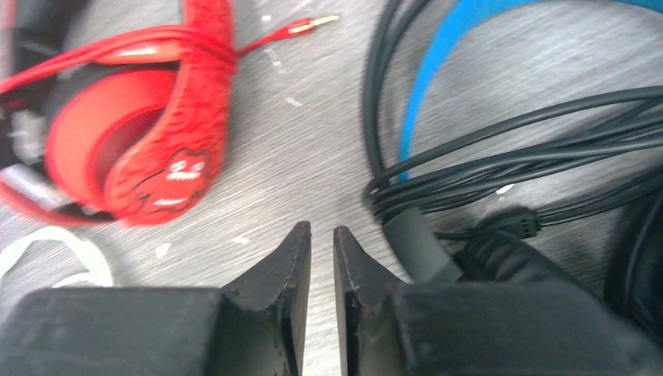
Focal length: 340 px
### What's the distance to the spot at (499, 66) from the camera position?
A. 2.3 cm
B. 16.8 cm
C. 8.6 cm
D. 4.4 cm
B

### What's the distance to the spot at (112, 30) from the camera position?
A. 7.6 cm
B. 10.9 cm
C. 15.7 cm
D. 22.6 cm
D

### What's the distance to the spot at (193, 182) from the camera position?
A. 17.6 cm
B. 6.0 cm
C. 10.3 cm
A

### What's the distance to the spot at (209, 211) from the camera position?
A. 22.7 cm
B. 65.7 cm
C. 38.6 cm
A

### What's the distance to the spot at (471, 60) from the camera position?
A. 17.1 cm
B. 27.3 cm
A

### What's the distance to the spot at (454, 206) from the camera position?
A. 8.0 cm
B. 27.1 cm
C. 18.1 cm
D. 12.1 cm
C

